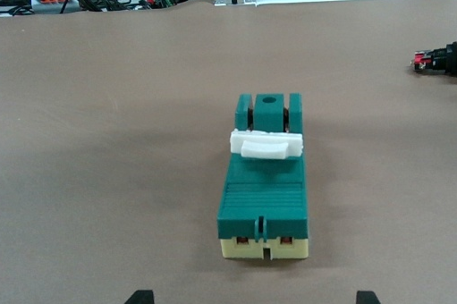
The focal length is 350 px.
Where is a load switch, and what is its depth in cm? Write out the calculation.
Position in the image: (265, 181)
Edge pixels: (225, 176), (305, 176)
Span in pixels = 305 − 225 = 80 px
True span ≈ 4.2 cm
Distance = focal length × true span / span in pixels = 350 × 4.2 / 80 = 18.4 cm
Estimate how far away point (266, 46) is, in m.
0.465
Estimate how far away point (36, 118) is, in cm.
31.7
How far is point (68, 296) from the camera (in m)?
0.164
